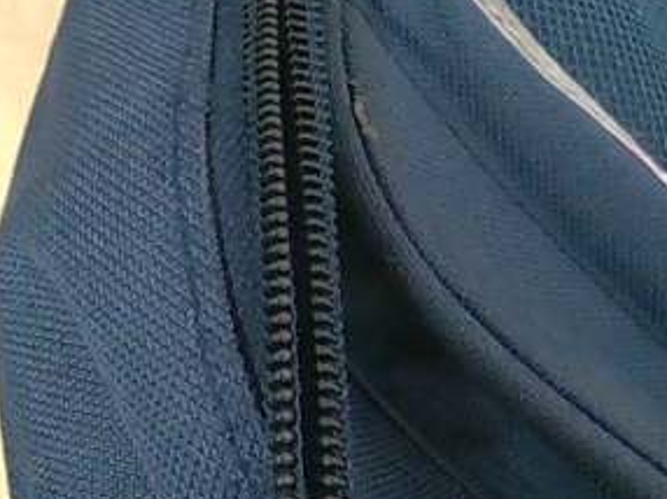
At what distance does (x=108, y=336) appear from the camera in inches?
3.44

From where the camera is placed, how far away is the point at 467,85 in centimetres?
17.5

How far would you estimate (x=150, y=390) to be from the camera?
84mm

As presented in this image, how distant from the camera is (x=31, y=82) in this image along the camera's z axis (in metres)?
0.26

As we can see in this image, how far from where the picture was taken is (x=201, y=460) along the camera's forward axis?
80 mm

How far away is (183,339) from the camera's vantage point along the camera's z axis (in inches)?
3.32
